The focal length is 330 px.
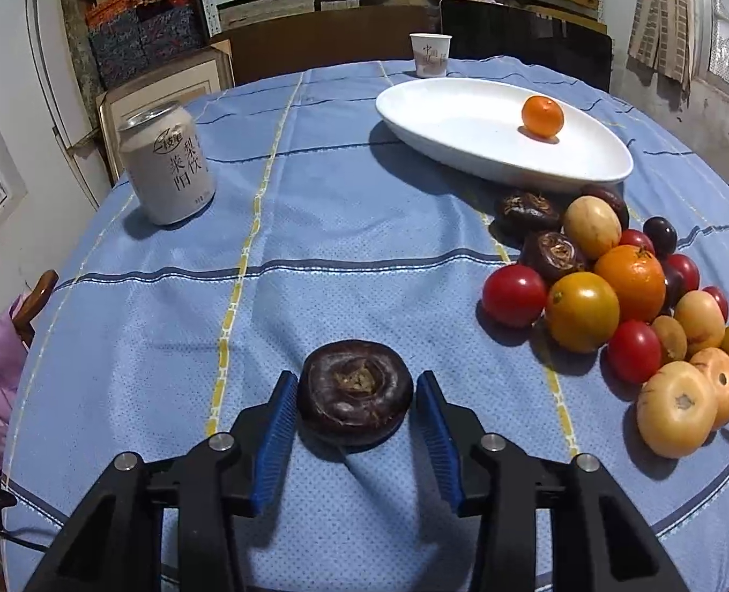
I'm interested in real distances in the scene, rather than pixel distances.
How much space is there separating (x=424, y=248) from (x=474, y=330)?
0.197 ft

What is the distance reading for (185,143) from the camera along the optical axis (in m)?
0.195

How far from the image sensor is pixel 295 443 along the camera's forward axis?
118 mm

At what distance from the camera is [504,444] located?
7.4 cm

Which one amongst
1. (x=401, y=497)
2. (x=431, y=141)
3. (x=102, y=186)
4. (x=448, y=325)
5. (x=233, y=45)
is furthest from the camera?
(x=102, y=186)

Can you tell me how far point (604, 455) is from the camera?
10.1 cm

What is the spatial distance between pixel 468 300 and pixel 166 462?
146 mm

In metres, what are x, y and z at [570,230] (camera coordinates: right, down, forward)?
(0.120, -0.039, 0.163)

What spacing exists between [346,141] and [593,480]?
31.7 cm

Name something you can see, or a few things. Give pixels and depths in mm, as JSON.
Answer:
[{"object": "flat dark brown fruit", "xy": [356, 399], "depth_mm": 109}, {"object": "plate", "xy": [447, 123], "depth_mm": 297}, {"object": "drink can", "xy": [168, 166], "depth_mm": 193}, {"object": "paper cup", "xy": [431, 56], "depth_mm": 441}, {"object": "blue tablecloth", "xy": [307, 246], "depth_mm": 193}]

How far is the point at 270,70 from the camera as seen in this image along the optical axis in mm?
1066

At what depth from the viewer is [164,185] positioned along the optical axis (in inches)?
7.87

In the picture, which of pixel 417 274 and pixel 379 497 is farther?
pixel 417 274

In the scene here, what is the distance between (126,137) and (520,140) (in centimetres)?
34.3

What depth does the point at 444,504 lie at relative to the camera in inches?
3.89

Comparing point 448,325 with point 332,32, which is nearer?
point 448,325

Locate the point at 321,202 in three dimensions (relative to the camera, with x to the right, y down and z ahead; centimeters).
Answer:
(-3.0, -6.6, 22.5)

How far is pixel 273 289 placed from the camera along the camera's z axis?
0.172 metres
